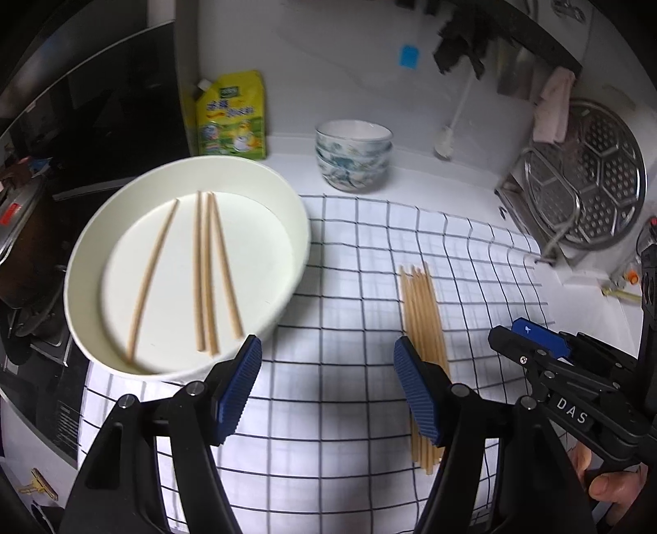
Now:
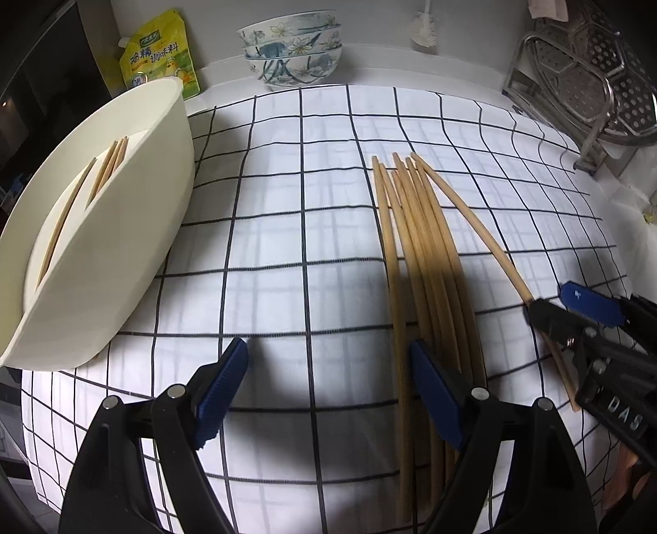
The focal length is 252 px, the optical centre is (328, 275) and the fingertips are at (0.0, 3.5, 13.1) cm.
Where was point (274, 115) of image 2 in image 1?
[338, 218]
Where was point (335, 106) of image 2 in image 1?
[378, 218]
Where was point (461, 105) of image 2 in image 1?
[459, 224]
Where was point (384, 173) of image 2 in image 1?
[405, 278]
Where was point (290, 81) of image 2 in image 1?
[347, 185]
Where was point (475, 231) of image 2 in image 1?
[449, 318]
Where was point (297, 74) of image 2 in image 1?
[354, 182]
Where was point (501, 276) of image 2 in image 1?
[462, 344]
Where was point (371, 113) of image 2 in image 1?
[400, 227]
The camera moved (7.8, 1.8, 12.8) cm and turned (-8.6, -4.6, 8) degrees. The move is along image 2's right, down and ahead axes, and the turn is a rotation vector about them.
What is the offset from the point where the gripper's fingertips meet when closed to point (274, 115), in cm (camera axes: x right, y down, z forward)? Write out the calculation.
Match in image 1: (338, 218)
Lens distortion: too large to triangulate
Depth by eye ≈ 20.3 cm
Right of the camera ≈ -5.2 cm
Down from the camera ≈ -15.4 cm
From the fingertips = (right, down, depth) - fingertips = (-5.2, -15.4, 20.3) - (0.0, 3.5, 13.1) = (-5.2, -18.9, 7.2) cm
Between the fingers? no
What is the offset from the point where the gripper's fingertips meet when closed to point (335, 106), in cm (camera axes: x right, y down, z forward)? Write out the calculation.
Match in image 1: (378, 218)
Lens distortion: too large to triangulate
Depth by eye ≈ 20.4 cm
Right of the camera ≈ 0.7 cm
Down from the camera ≈ -16.4 cm
From the fingertips = (right, down, depth) - fingertips = (0.7, -16.4, 20.4) - (0.0, 3.5, 13.1) = (0.7, -19.9, 7.3) cm
Between the fingers? no
